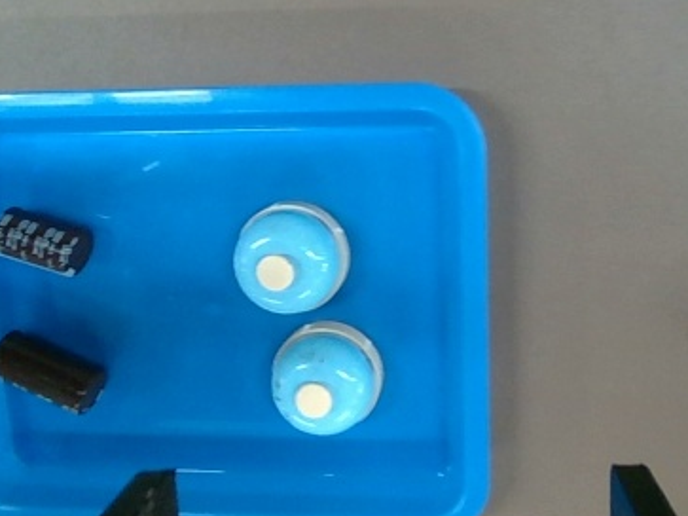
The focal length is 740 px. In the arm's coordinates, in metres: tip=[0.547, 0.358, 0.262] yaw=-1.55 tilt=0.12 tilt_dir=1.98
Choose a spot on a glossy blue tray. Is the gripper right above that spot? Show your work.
Glossy blue tray: at (162, 171)
Where the gripper would land: (465, 254)
Gap right in the image ~ -0.180 m
Gap up in the image ~ 0.043 m
Image right, in the arm's axes = (cos(yaw), sin(yaw)) = (cos(-1.55), sin(-1.55)) = (0.021, -1.000)
Image up, in the arm's axes = (-sin(yaw), cos(yaw)) = (1.000, 0.021)
Move = gap right * image right + gap up * image up = -0.180 * (0.021, -1.000) + 0.043 * (1.000, 0.021) = (0.039, 0.181) m
New position = tip + move = (0.547, 0.358) + (0.039, 0.181) = (0.586, 0.539) m
Distance to move = sqrt(0.039**2 + 0.181**2) = 0.185 m
Lined up (within 0.02 m)? 0.185 >= 0.02, so no
